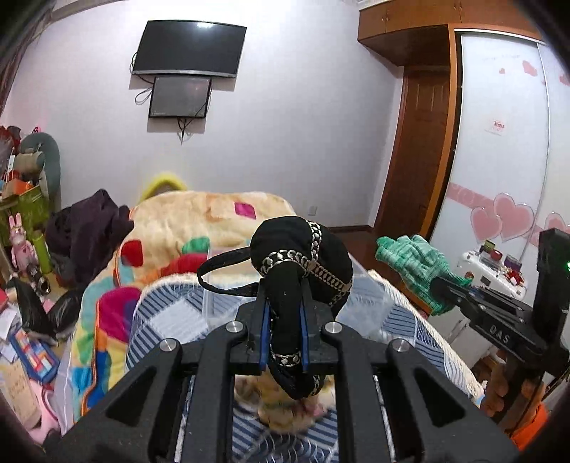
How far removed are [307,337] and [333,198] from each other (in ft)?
6.887

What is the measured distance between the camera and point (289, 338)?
0.290ft

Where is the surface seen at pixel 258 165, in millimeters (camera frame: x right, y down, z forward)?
(-207, -499, 1614)

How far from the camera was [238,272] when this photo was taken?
0.437 meters

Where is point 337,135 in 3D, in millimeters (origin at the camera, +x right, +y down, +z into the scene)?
(470, -850, 1802)

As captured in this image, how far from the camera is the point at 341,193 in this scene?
2.108 metres

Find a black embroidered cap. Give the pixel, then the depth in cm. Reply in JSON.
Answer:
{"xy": [303, 256], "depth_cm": 11.5}

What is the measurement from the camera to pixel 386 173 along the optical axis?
2187 mm

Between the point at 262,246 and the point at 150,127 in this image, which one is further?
the point at 150,127

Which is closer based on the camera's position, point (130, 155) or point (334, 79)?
point (130, 155)

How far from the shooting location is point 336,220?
224.1 cm

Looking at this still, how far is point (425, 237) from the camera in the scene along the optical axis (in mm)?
1209

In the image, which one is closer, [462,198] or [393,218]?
[462,198]

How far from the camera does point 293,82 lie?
55.83 inches

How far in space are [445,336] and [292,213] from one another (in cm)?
90.7

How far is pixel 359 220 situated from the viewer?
2.403 m

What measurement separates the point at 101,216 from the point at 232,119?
3.748 ft

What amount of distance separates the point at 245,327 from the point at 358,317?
231mm
